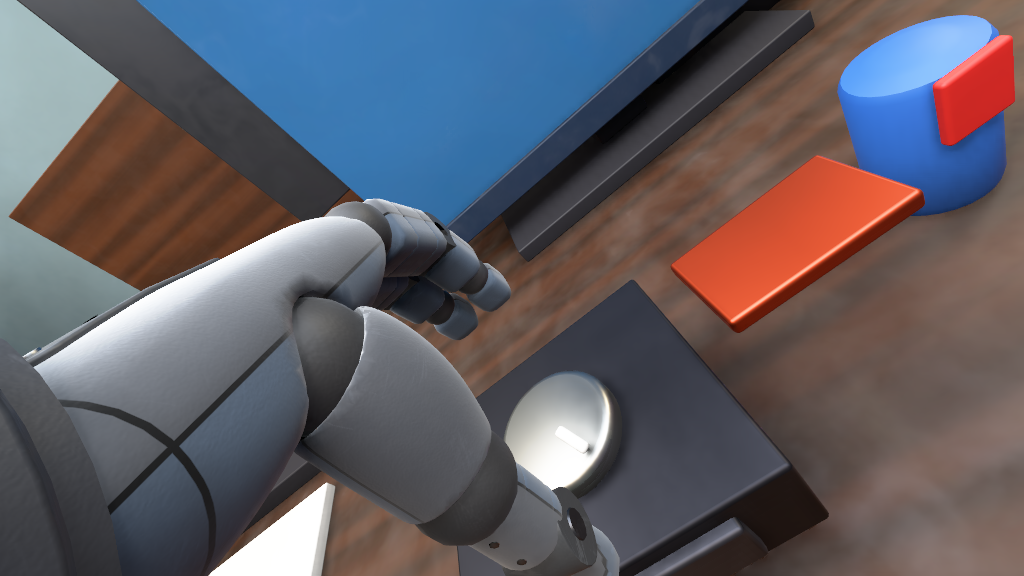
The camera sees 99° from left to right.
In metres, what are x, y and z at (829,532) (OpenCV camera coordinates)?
(0.131, 0.101, 0.180)

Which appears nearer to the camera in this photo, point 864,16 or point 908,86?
point 908,86

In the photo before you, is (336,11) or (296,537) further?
(296,537)

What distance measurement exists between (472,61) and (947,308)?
0.364 metres

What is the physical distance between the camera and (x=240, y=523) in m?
0.053

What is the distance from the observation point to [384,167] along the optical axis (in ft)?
1.368

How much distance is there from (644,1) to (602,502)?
0.409m

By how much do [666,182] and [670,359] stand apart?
0.253 m

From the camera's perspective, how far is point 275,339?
0.060 meters

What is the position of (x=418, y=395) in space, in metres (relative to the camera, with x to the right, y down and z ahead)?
(-0.016, 0.018, 0.073)

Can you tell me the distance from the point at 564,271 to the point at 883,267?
0.769 feet

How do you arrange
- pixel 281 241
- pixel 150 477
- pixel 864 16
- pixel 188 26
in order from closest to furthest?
pixel 150 477, pixel 281 241, pixel 188 26, pixel 864 16

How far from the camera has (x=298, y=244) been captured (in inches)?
3.20

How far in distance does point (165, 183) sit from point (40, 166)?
2.869 feet

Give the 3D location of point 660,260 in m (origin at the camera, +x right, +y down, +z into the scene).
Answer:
(0.116, -0.021, 0.341)

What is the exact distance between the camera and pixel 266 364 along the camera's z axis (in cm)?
5.7

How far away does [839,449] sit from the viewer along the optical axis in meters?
0.195

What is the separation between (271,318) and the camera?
62 mm

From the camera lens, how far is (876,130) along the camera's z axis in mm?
212

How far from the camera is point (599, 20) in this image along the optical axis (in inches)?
15.28

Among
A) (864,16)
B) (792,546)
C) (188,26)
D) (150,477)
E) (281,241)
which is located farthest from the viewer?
(864,16)

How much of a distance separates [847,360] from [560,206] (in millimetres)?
295

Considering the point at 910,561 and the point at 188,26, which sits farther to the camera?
the point at 188,26
